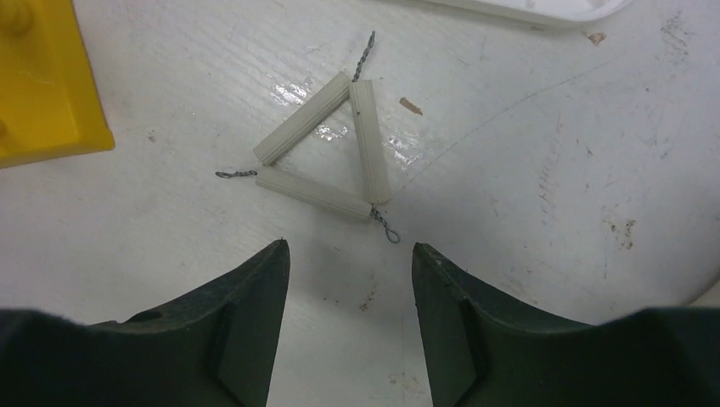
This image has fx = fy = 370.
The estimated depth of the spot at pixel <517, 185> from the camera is eighteen centimetres.
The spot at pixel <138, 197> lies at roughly eighteen centimetres from the camera.
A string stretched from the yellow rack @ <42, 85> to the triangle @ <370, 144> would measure fourteen centimetres.
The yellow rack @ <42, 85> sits sixteen centimetres from the camera.
